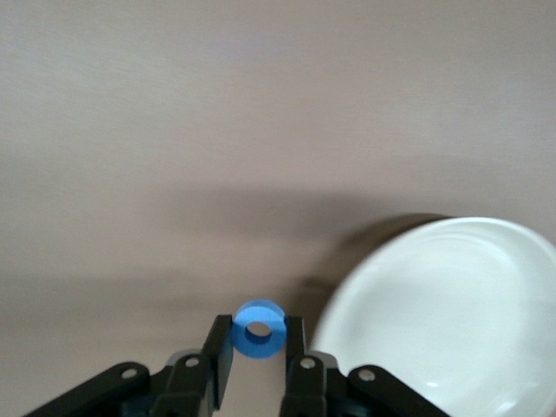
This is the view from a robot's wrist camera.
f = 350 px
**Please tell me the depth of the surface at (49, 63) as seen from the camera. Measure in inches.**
7.5 inches

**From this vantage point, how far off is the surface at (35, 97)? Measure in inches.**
7.6 inches

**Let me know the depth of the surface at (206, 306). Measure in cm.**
22.8 centimetres

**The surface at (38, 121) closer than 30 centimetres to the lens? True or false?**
true

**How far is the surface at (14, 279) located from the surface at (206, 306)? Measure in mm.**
115 millimetres

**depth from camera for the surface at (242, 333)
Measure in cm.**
14.8 centimetres

